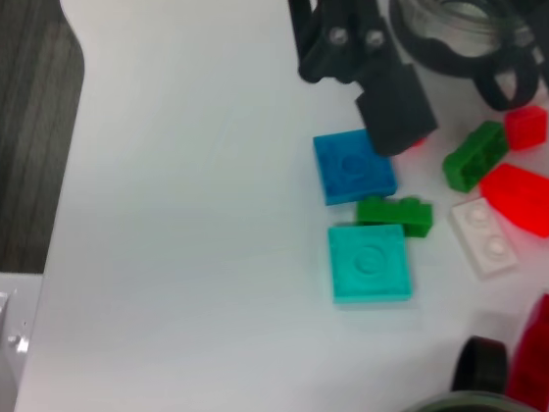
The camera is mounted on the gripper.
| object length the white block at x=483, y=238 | 1.3 inches |
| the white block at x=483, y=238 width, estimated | 0.7 inches |
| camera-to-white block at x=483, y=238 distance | 10.1 inches |
